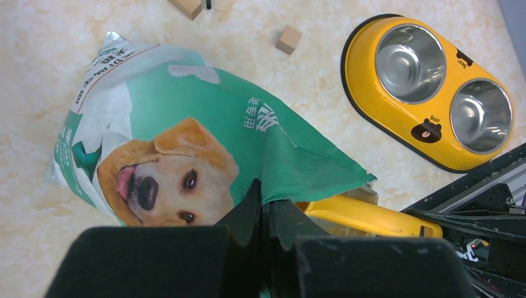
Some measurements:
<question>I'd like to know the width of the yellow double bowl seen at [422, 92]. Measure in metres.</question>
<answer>0.191 m</answer>
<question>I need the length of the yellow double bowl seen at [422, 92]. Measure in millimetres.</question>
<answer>350 mm</answer>
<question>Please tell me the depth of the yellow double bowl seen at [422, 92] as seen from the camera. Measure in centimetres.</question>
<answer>47.9 cm</answer>
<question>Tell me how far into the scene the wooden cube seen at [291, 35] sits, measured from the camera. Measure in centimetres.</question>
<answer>43.4 cm</answer>
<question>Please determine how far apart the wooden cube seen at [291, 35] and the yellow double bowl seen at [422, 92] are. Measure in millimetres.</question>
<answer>259 mm</answer>
